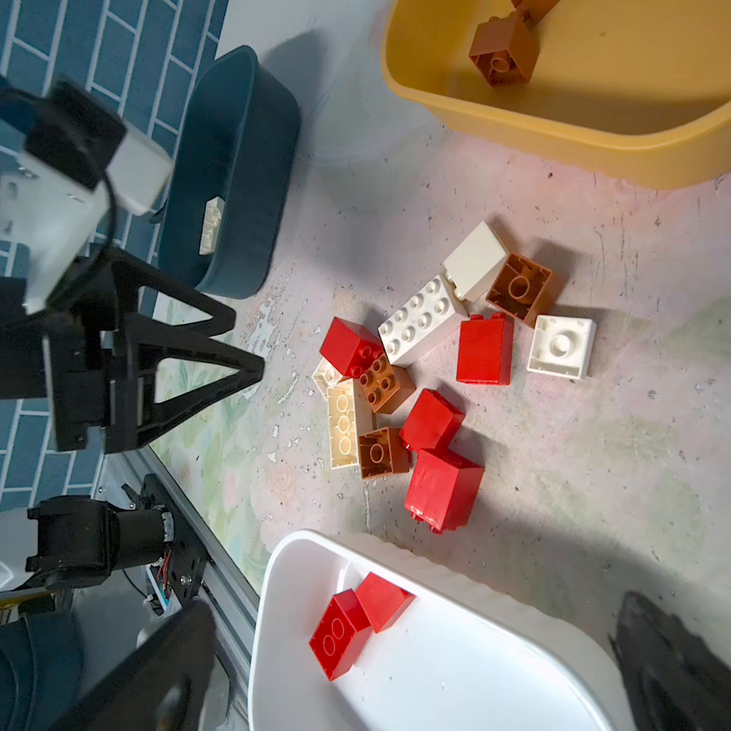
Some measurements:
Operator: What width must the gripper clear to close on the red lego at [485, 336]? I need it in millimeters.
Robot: 34 millimeters
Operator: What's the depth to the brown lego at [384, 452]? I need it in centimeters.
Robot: 30.0 centimeters
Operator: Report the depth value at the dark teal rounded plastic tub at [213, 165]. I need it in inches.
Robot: 20.7 inches
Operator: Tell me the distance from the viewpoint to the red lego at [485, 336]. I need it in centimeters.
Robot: 26.6 centimeters
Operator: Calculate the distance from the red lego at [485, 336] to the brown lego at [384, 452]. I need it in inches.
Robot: 4.2 inches
